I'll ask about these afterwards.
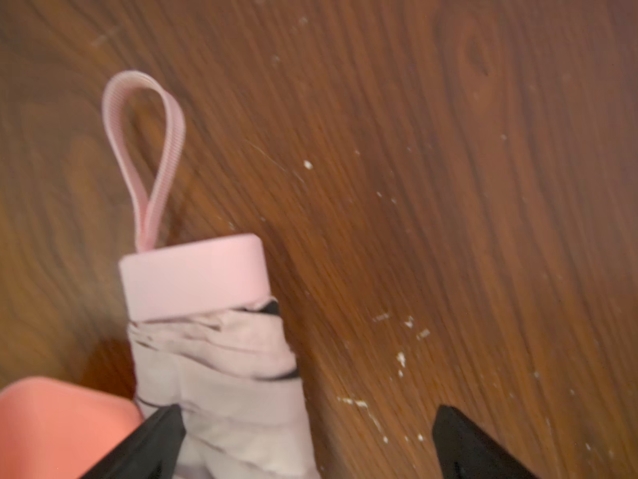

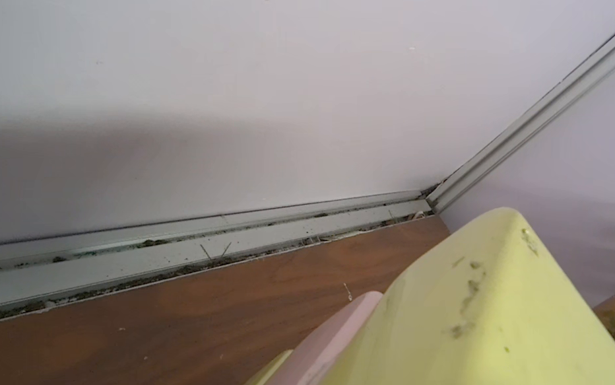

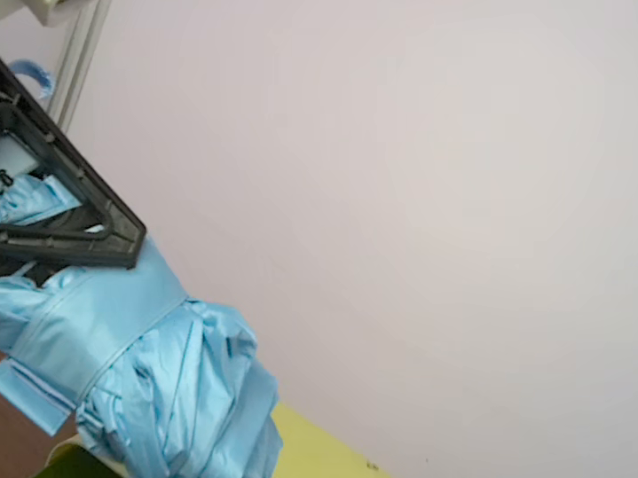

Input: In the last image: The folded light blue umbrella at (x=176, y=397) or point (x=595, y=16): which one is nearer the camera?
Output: the folded light blue umbrella at (x=176, y=397)
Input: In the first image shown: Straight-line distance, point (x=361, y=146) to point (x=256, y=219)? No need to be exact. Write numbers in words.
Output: fifty-nine millimetres
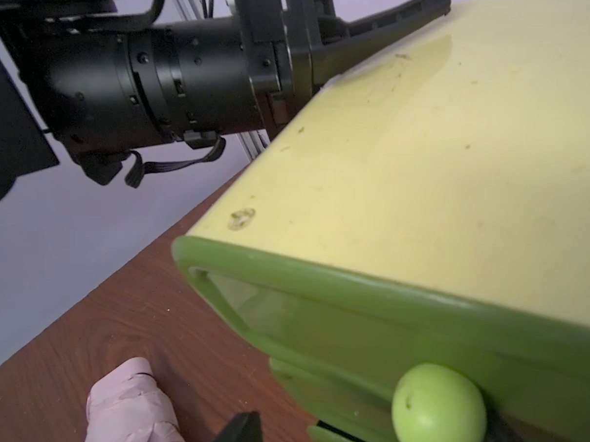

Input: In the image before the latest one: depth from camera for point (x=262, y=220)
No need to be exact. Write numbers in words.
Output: seven hundred seven millimetres
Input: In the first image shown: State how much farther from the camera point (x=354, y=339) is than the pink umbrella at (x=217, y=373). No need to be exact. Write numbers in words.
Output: fifty-five millimetres
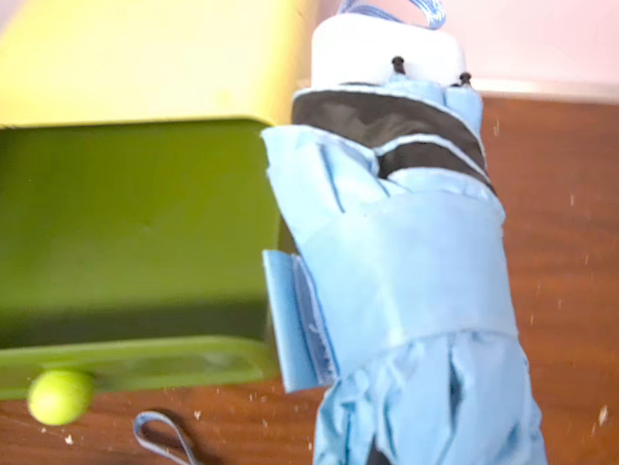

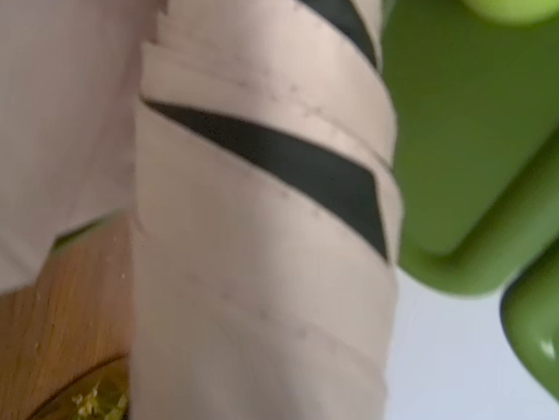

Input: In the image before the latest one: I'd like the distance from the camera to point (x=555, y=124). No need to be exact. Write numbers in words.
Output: five hundred twenty-two millimetres
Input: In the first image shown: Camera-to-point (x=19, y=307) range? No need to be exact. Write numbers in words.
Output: ninety-five millimetres
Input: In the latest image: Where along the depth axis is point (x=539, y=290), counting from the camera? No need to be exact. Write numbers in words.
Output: one hundred thirty-seven millimetres
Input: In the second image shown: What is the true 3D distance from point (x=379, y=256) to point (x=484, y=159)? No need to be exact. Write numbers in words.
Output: two hundred seventy-seven millimetres
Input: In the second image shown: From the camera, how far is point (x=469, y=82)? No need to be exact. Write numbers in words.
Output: four hundred forty-four millimetres
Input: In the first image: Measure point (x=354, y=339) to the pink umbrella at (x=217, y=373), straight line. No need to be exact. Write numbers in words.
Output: seventy-four millimetres
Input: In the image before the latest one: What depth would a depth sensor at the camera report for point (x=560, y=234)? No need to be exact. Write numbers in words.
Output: four hundred thirty-eight millimetres
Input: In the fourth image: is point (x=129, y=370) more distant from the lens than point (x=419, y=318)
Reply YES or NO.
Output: YES
